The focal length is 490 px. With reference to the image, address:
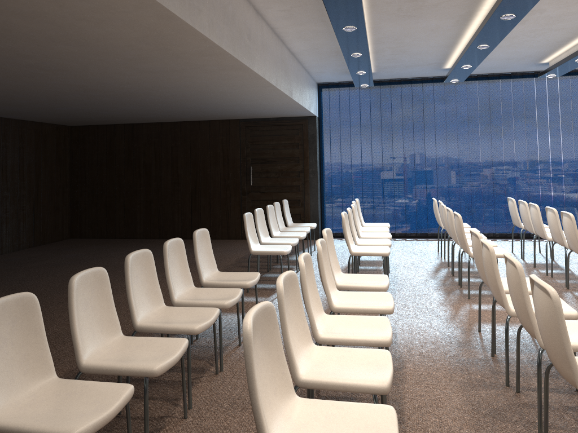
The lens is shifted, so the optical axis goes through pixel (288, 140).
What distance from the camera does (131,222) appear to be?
1049cm

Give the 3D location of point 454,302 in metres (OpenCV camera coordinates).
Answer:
(1.72, 1.69, 5.15)

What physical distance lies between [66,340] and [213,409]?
1922 millimetres

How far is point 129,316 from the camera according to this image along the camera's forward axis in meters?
4.92

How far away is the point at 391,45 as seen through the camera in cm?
707

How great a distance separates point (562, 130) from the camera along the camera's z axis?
918 cm

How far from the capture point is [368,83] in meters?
8.87

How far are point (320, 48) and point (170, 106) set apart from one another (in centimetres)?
259

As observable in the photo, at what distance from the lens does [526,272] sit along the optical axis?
651 cm

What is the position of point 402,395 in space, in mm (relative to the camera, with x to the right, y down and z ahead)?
(712, 1601, 3098)

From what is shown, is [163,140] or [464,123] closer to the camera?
[464,123]

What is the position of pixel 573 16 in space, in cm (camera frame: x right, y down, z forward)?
(337, -146, 586)

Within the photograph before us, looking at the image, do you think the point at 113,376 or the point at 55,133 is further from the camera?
the point at 55,133

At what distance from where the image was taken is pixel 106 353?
2689mm

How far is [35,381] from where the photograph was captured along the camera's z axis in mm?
2243

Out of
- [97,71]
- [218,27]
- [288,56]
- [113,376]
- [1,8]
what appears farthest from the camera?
[288,56]

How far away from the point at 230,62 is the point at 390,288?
321 centimetres

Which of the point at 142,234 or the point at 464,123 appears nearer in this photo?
the point at 464,123

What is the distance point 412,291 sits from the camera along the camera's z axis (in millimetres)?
5622

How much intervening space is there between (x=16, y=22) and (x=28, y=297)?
195cm

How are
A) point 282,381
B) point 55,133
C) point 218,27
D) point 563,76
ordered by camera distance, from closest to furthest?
point 282,381
point 218,27
point 563,76
point 55,133

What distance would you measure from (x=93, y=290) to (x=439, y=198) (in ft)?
25.8

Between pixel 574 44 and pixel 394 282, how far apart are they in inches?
175
